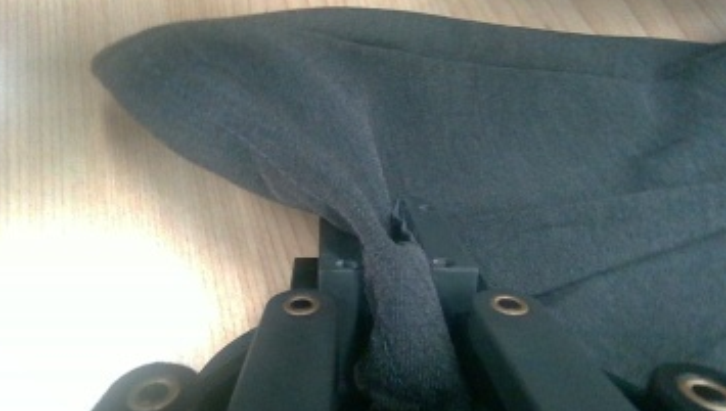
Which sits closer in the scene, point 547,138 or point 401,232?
point 401,232

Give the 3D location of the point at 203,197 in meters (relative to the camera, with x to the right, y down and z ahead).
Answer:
(-0.035, -0.002, 0.096)

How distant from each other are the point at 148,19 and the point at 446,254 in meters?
0.108

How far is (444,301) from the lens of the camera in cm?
7.9

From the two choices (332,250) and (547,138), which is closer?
(332,250)

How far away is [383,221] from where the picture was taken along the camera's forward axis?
0.093 meters

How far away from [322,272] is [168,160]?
48 millimetres

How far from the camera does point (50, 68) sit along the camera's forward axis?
109 millimetres

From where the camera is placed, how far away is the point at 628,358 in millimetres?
95

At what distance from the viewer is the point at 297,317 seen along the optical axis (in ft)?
0.219

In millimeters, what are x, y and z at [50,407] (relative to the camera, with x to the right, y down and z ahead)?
(-71, 46, 96)

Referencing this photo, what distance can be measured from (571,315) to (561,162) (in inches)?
1.66

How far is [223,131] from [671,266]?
0.345 ft

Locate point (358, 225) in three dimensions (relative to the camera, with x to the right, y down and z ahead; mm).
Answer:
(-1, 4, 86)

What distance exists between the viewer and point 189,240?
9.2 cm

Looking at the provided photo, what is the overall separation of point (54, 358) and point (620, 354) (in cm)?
12.6

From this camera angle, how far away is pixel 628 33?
0.156 meters

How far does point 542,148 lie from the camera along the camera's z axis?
12.2 cm

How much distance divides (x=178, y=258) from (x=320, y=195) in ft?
0.106

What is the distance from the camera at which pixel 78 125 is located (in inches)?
3.95

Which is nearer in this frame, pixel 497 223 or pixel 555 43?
pixel 497 223
